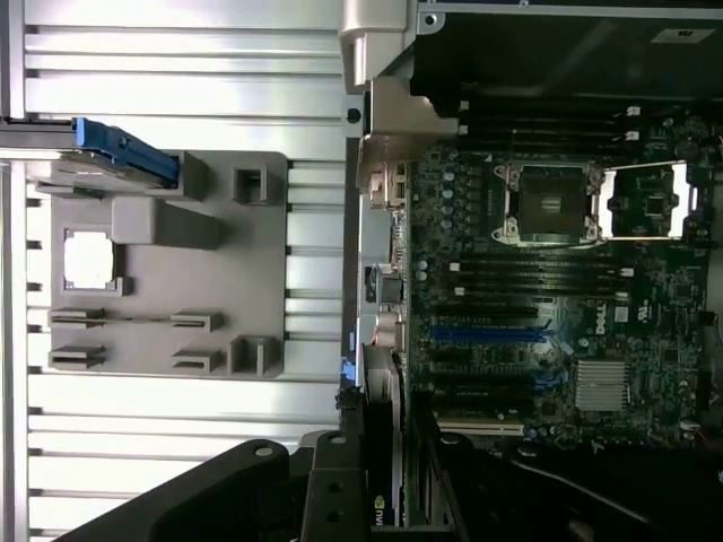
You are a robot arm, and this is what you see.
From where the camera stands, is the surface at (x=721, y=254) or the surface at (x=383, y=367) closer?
the surface at (x=383, y=367)
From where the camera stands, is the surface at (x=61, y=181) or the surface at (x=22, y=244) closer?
the surface at (x=61, y=181)
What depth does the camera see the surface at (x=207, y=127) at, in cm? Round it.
41 centimetres
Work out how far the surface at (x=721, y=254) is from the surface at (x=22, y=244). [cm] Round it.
64 centimetres
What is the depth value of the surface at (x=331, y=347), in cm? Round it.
41 centimetres
